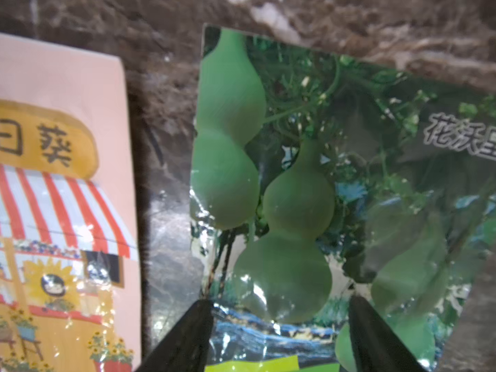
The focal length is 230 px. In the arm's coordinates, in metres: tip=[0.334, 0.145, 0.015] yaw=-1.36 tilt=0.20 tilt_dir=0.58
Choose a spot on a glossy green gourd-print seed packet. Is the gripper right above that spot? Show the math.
Glossy green gourd-print seed packet: pixel (307, 188)
Going straight down, the gripper lands at: (280, 307)
Offset right in the picture ≈ 0.009 m
Offset up in the picture ≈ 0.049 m
Picture right, in the arm's axes = (cos(yaw), sin(yaw)) = (cos(-1.36), sin(-1.36)) = (0.209, -0.978)
Picture up, in the arm's axes = (-sin(yaw), cos(yaw)) = (0.978, 0.209)
Move = offset right × picture right + offset up × picture up = 0.009 × (0.209, -0.978) + 0.049 × (0.978, 0.209) = (0.050, 0.001) m
New position = tip + move = (0.334, 0.145) + (0.050, 0.001) = (0.384, 0.146) m
Distance to move = √(0.050² + 0.001²) = 0.050 m
Lined up (within 0.02 m)? 0.050 ≥ 0.02, so no
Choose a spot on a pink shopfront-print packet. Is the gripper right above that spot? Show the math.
Pink shopfront-print packet: pixel (39, 225)
Going straight down, the gripper lands at: (280, 307)
Offset right in the picture ≈ -0.098 m
Offset up in the picture ≈ 0.032 m
Picture right, in the arm's axes = (cos(yaw), sin(yaw)) = (cos(-1.36), sin(-1.36)) = (0.209, -0.978)
Picture up, in the arm's axes = (-sin(yaw), cos(yaw)) = (0.978, 0.209)
Move = offset right × picture right + offset up × picture up = -0.098 × (0.209, -0.978) + 0.032 × (0.978, 0.209) = (0.011, 0.103) m
New position = tip + move = (0.334, 0.145) + (0.011, 0.103) = (0.345, 0.248) m
Distance to move = √(0.011² + 0.103²) = 0.104 m
Lined up (within 0.02 m)? 0.104 ≥ 0.02, so no
